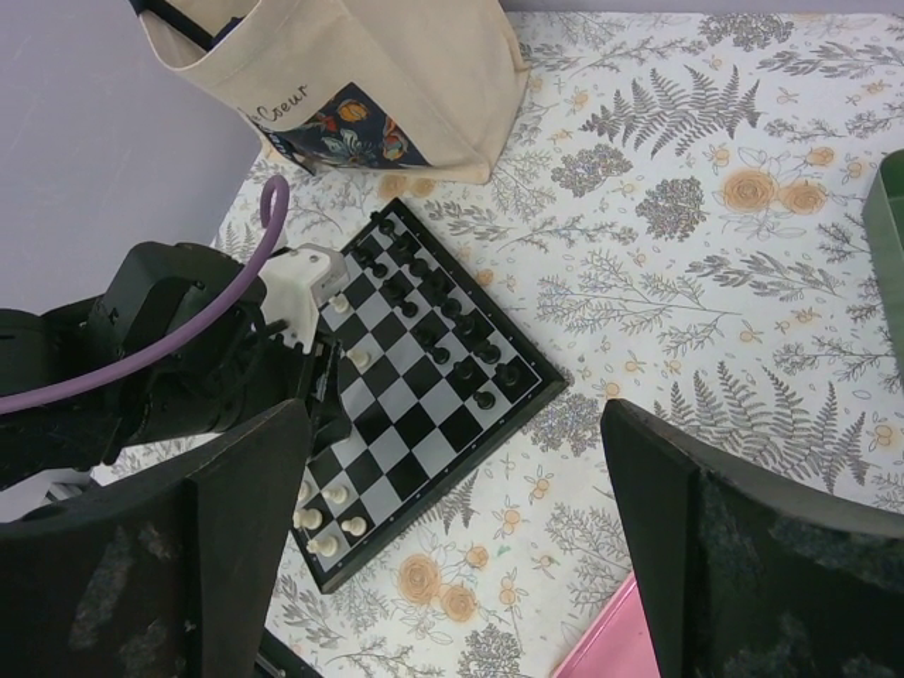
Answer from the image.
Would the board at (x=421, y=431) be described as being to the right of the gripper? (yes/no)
no
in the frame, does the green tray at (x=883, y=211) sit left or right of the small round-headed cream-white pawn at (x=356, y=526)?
right
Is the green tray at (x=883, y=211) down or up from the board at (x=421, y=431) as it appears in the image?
up
